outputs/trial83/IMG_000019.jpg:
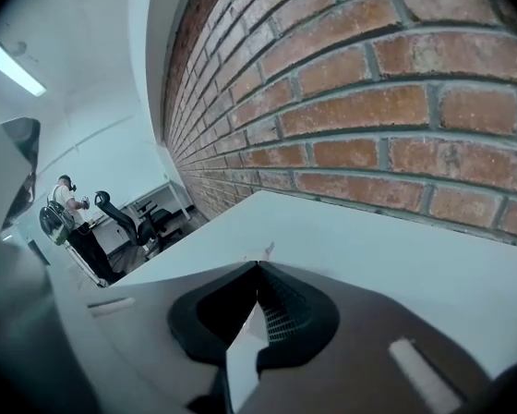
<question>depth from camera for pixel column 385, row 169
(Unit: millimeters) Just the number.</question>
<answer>143</answer>
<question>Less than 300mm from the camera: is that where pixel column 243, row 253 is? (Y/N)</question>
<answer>Y</answer>
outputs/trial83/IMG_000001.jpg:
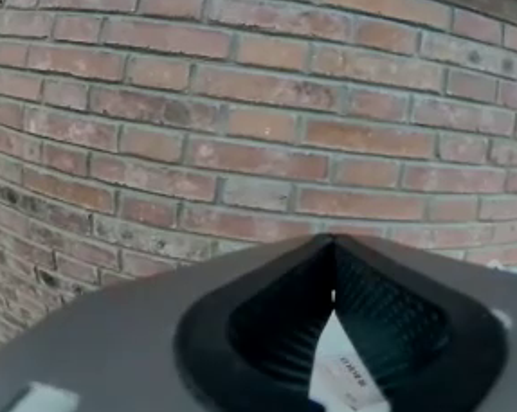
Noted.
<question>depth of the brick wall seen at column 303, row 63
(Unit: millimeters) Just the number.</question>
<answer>365</answer>
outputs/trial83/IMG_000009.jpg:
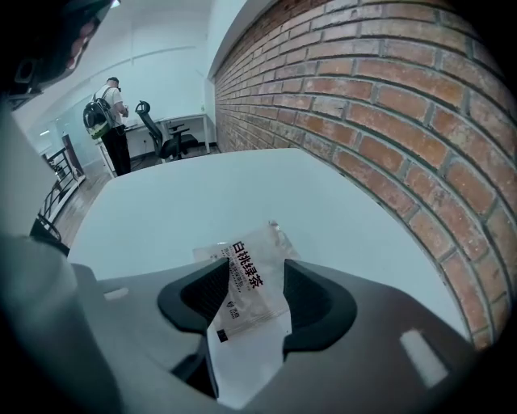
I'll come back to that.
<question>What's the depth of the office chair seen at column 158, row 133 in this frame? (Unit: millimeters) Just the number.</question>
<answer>1099</answer>
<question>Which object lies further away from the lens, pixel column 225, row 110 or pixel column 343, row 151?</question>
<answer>pixel column 225, row 110</answer>
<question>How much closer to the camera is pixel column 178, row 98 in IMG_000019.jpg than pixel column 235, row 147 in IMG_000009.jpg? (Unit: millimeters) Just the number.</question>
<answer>573</answer>
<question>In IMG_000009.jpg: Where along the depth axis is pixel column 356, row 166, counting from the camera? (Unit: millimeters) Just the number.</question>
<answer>234</answer>
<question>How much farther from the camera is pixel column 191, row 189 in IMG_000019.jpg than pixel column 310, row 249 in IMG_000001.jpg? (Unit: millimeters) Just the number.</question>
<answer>1571</answer>
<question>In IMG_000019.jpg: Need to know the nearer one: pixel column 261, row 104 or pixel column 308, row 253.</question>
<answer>pixel column 308, row 253</answer>
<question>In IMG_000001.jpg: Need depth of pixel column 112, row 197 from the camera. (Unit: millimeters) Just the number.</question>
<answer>490</answer>
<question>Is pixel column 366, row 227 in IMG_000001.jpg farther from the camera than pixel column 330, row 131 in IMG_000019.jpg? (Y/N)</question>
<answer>Y</answer>
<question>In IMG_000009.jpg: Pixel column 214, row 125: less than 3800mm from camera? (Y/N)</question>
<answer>Y</answer>
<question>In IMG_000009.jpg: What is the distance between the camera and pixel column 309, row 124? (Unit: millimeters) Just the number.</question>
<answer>322</answer>
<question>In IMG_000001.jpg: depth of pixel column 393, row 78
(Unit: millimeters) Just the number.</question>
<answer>355</answer>
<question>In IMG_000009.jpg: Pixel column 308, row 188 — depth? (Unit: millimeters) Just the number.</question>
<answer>217</answer>
